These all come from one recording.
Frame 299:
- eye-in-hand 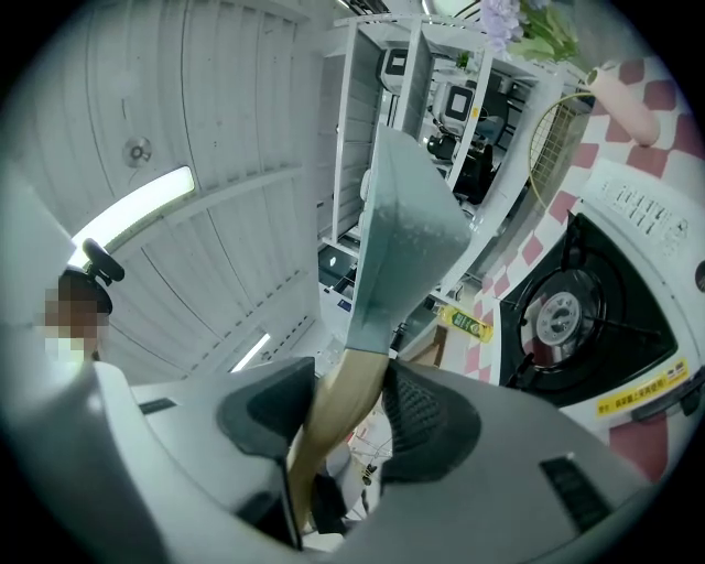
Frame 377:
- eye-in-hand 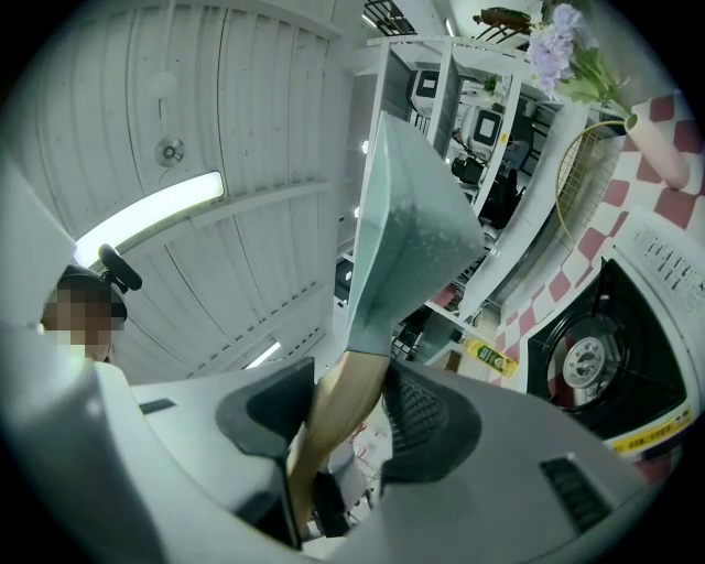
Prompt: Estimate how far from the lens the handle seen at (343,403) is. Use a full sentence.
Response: Along the camera's viewing axis, the handle seen at (343,403) is 2.8 in out.

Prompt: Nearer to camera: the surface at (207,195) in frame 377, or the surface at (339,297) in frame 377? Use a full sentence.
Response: Of the two, the surface at (207,195) in frame 377 and the surface at (339,297) in frame 377, the one nearest the camera is the surface at (207,195) in frame 377.

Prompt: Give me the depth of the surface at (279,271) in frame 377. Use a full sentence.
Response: The camera sees the surface at (279,271) in frame 377 at a depth of 94.0 in.

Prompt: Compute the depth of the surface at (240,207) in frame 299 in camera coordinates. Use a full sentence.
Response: Measured from the camera, the surface at (240,207) in frame 299 is 63.7 in away.

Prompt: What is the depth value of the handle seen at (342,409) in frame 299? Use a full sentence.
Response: From where the picture was taken, the handle seen at (342,409) in frame 299 is about 2.8 in away.

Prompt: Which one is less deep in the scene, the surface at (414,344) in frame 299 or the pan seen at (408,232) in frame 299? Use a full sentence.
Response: Of the surface at (414,344) in frame 299 and the pan seen at (408,232) in frame 299, the shallower in depth is the pan seen at (408,232) in frame 299.

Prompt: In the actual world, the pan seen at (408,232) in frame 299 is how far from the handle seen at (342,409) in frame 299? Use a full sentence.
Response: Between the pan seen at (408,232) in frame 299 and the handle seen at (342,409) in frame 299, the distance is 3.4 in.

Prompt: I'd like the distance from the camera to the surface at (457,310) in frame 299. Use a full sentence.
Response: The depth of the surface at (457,310) in frame 299 is 14.9 in.

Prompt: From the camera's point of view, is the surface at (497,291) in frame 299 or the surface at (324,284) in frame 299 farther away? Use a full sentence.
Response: Of the surface at (324,284) in frame 299 and the surface at (497,291) in frame 299, the one with the larger depth is the surface at (324,284) in frame 299.

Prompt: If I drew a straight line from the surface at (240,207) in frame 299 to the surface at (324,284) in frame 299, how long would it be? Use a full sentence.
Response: From the surface at (240,207) in frame 299 to the surface at (324,284) in frame 299 it is 168.1 in.

